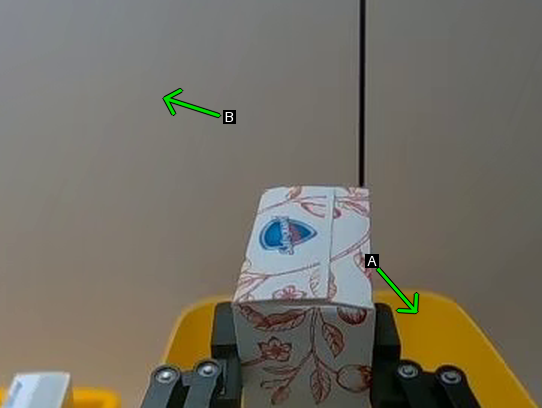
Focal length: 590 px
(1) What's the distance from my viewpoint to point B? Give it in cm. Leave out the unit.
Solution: 41.6
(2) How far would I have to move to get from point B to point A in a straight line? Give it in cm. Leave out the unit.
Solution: 24.2
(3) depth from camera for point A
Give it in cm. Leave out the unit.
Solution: 44.3
